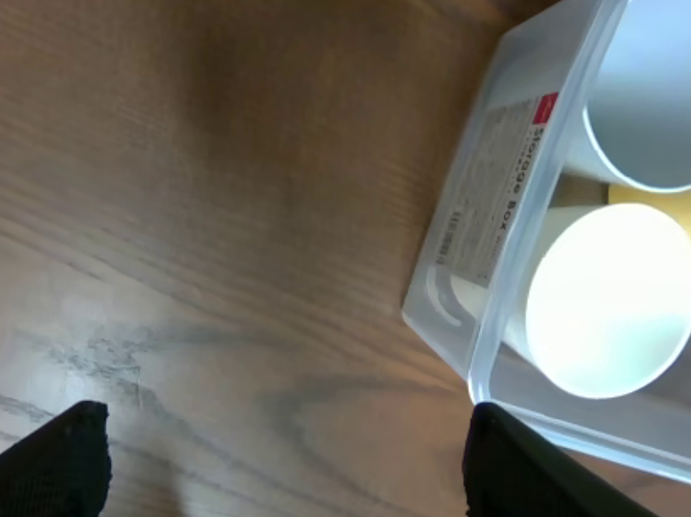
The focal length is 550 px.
For a straight-on approach to the pale white cup at column 669, row 113, shift the end effector 171 millimetres to the right and 18 millimetres up.
The pale white cup at column 669, row 113 lies ahead of the gripper tips, along the gripper axis, by 166 millimetres.
